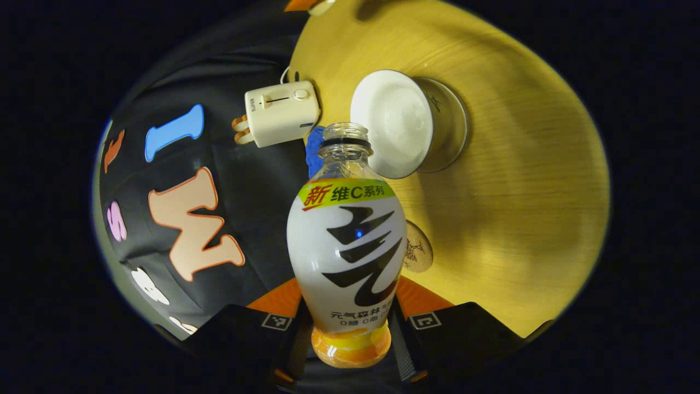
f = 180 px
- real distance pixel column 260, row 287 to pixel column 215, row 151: 61.3 cm
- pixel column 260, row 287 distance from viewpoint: 55.0 cm
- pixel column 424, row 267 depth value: 25.7 cm
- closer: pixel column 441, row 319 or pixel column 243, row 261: pixel column 441, row 319
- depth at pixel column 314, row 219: 7.7 cm
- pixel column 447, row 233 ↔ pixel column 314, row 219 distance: 18.6 cm
